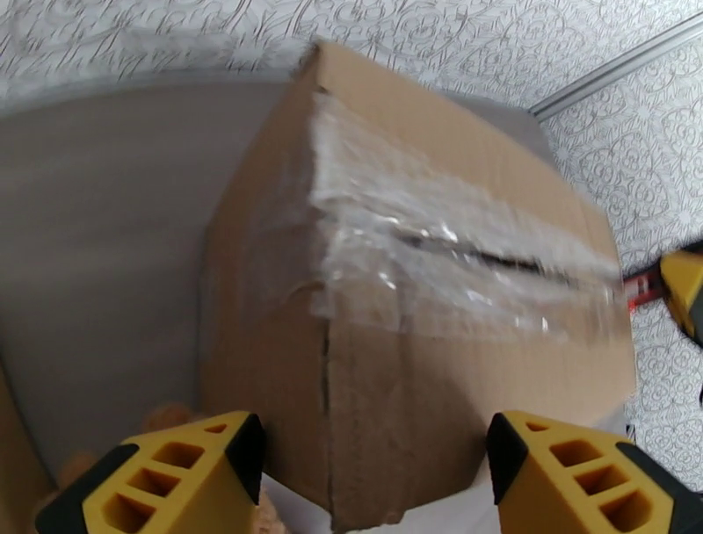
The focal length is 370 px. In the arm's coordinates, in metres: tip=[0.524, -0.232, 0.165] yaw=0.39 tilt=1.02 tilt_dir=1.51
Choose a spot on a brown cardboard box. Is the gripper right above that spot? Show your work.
Brown cardboard box: at (374, 414)
Going straight down, the gripper lands at: (381, 436)
Gap right in the picture ≈ -0.014 m
Gap up in the picture ≈ 0.007 m
Picture right, in the arm's axes = (cos(yaw), sin(yaw)) = (cos(0.39), sin(0.39)) = (0.925, 0.380)
Picture up, in the arm's axes = (-sin(yaw), cos(yaw)) = (-0.380, 0.925)
Move = gap right · picture right + gap up · picture up = -0.014 · (0.925, 0.380) + 0.007 · (-0.380, 0.925) = (-0.016, 0.001) m
Target = tip + move = (0.524, -0.232) + (-0.016, 0.001) = (0.508, -0.231) m
Distance to move = √((-0.016)² + 0.001²) = 0.016 m
Lined up (within 0.02 m)? 0.016 < 0.02, so yes
